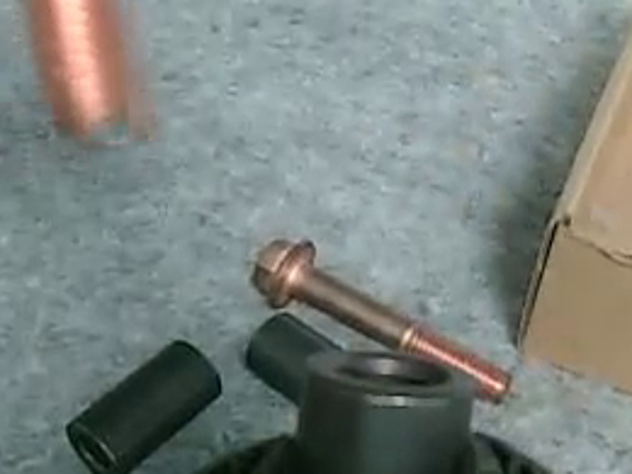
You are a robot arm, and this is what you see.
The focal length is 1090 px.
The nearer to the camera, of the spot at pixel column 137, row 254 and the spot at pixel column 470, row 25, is the spot at pixel column 137, row 254.
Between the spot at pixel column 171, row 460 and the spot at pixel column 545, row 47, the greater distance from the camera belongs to the spot at pixel column 545, row 47.
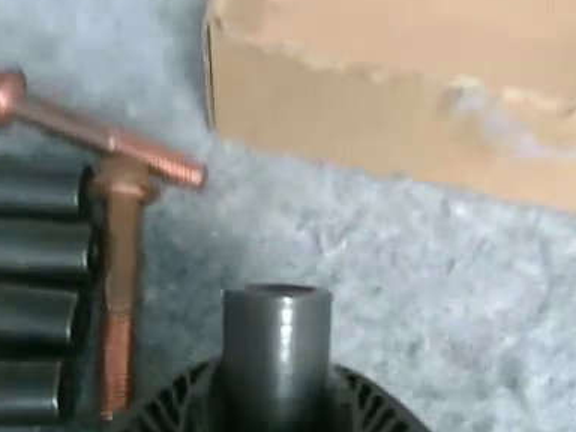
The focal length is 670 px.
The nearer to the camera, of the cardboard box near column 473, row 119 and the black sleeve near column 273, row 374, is the black sleeve.
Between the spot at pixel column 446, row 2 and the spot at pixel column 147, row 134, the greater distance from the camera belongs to the spot at pixel column 446, row 2.
